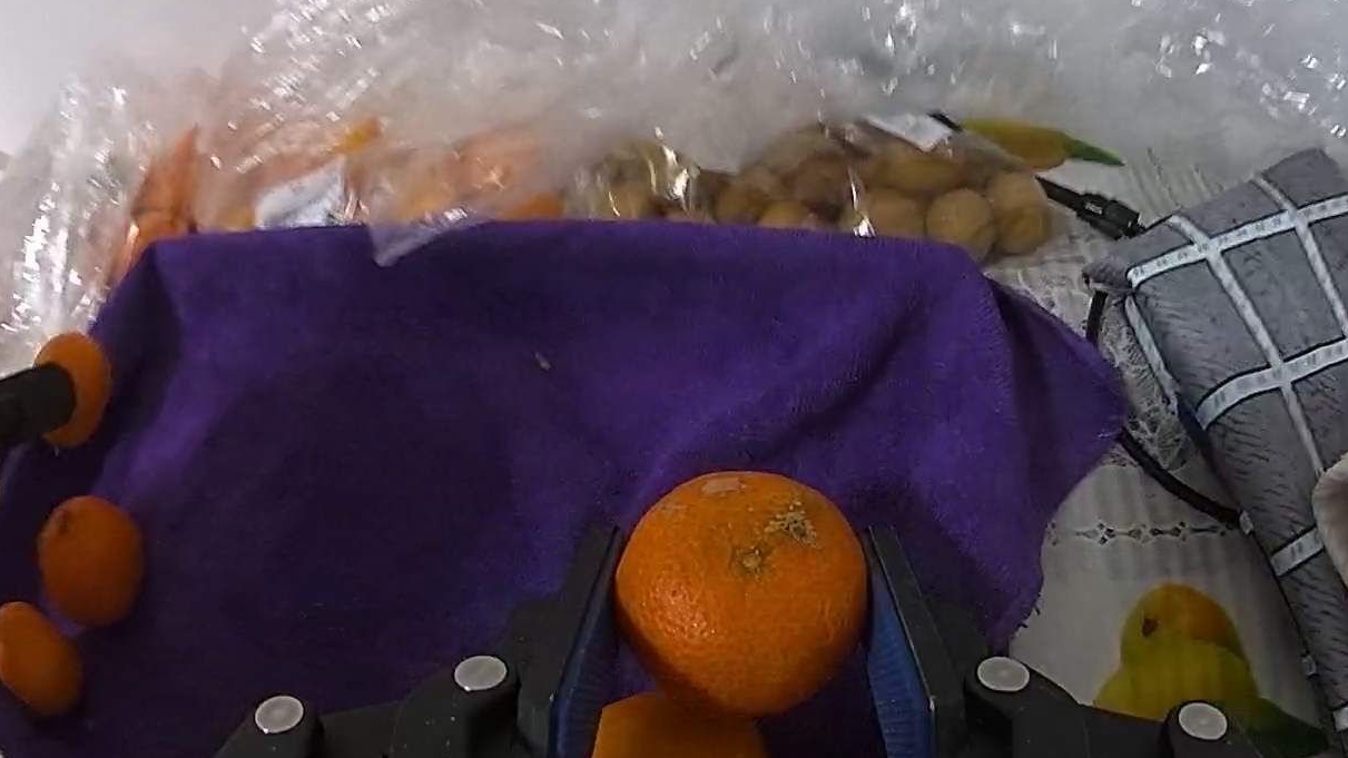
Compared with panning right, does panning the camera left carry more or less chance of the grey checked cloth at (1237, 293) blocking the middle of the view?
Less.
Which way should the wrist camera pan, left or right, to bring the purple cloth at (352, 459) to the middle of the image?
Left.
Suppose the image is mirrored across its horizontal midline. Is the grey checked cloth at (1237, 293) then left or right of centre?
Right.
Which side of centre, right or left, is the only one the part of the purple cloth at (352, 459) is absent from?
Right.
